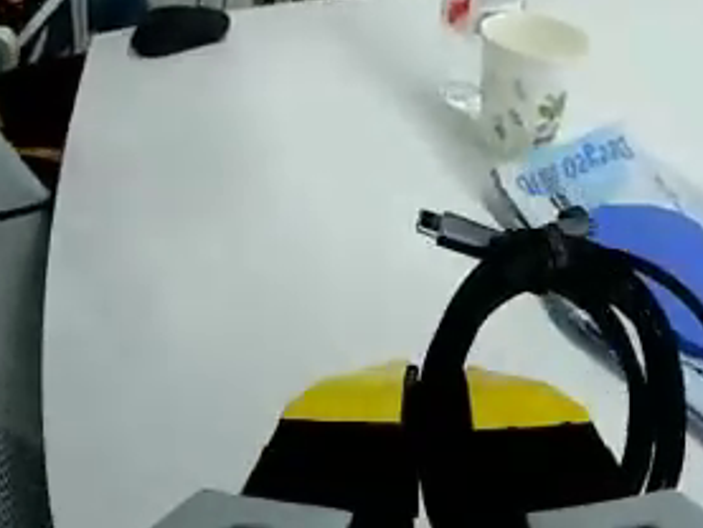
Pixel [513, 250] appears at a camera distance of 136 millimeters.
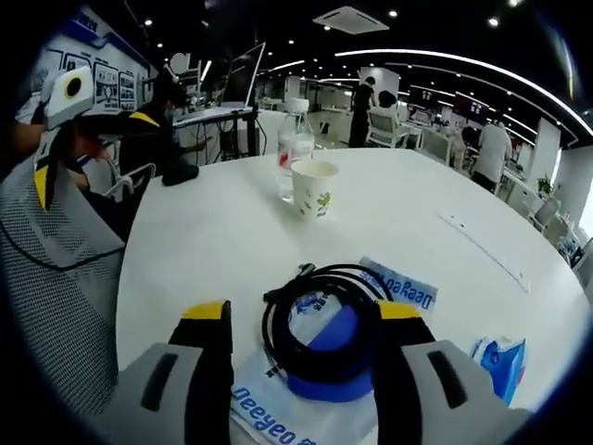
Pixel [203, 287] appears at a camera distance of 187 millimeters.
